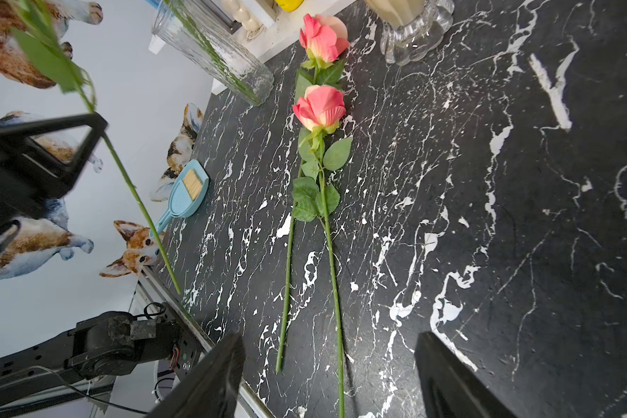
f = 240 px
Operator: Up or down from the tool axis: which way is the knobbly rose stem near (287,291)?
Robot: It's down.
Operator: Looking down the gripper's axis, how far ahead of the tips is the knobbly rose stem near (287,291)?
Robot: Something like 192 mm.
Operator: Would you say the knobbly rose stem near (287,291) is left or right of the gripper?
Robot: Left, no doubt.
